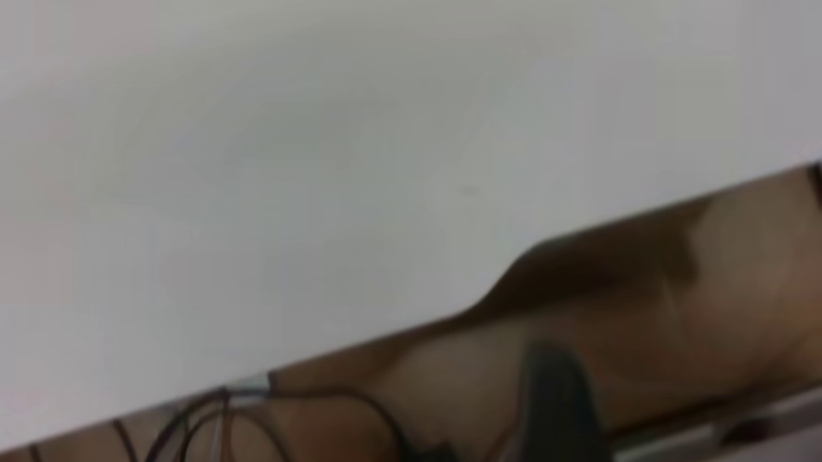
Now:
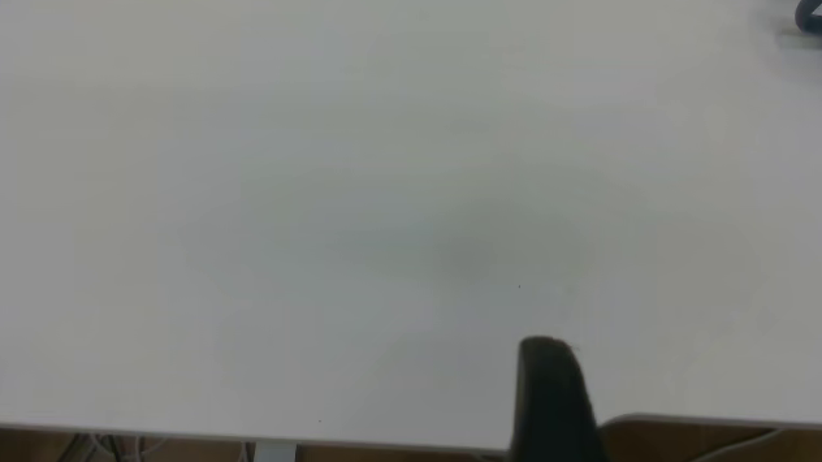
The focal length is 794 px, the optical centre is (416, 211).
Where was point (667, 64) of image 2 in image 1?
out of view
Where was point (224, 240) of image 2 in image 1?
[74, 208]
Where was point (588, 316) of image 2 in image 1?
[478, 162]
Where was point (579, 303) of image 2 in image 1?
[465, 152]
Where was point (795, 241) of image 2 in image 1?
[661, 13]
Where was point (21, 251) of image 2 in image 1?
out of view
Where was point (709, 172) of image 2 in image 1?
out of view
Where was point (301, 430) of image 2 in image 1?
[229, 373]
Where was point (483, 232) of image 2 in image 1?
[346, 109]
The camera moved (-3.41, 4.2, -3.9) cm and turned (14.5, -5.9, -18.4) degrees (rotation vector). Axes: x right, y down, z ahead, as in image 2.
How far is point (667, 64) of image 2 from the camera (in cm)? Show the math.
In image 1: out of view, so can't triangulate
Estimated depth ~ 56.7 cm
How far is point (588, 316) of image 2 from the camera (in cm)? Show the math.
In image 1: (478, 162)
Lens distortion: small
With the camera's turn undone = (478, 162) rotated by (-14.5, 5.9, 18.4) degrees = (542, 399)
Parallax in y = 399 - 316 = 83 px
Pixels from centre = 399 - 211 = 188 px
Depth = (focal length * move down - pixels from centre * move ahead) / parallax = (794 * 4.2 - 188 * (-3.9)) / 83 = (3334.8 - (-733.2)) / 83 = 4068 / 83 = 49.0 cm
